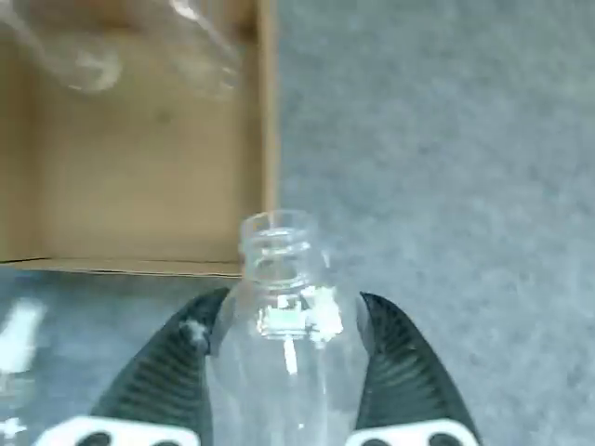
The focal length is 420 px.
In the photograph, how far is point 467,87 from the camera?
0.893 ft

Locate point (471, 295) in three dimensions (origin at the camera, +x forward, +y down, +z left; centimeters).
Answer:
(27.3, 4.7, -10.7)

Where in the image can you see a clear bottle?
(278, 242)

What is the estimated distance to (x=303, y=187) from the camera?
0.27m

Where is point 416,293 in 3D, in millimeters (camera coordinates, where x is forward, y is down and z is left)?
(272, 45, -70)

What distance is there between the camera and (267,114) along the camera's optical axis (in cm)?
22.3

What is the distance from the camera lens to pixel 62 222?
26.1 cm

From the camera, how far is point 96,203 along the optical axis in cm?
26.2

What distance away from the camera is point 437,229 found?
0.893 ft

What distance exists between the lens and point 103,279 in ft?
0.87

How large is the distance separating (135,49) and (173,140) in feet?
0.20

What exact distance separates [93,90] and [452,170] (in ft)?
0.76

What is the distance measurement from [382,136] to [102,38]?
0.603ft

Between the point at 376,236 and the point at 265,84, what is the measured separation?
4.59 inches

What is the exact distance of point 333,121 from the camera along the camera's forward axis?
0.27m
